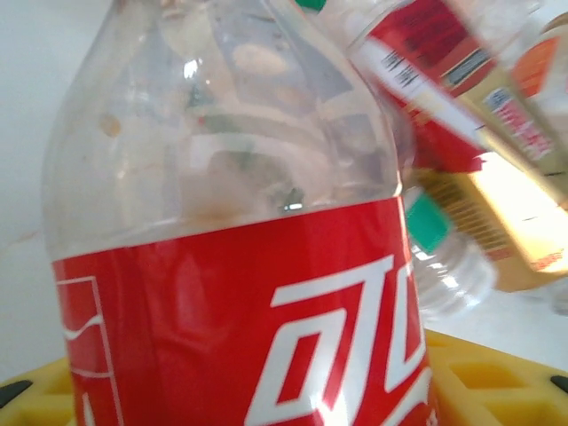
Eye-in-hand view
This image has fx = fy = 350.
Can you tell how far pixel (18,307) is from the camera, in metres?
0.131 metres
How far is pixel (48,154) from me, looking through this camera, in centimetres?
15.0 centimetres
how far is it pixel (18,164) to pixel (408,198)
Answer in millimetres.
165 millimetres
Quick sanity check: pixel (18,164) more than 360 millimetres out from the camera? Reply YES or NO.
NO
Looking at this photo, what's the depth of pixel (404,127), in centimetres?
15.3 centimetres
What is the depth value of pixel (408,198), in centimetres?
14.1 centimetres
